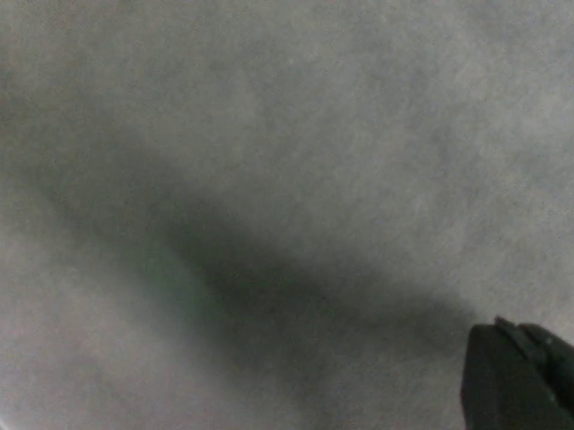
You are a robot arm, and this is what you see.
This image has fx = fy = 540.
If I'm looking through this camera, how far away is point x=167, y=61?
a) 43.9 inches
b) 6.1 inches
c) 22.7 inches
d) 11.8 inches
b
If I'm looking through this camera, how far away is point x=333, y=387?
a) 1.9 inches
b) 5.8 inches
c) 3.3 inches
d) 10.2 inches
b
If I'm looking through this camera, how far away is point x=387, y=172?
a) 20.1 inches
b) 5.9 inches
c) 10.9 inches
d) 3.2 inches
b
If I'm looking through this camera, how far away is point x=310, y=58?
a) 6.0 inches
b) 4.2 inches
a
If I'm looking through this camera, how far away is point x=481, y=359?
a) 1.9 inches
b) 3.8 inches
b
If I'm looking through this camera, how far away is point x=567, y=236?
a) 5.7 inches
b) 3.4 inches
a
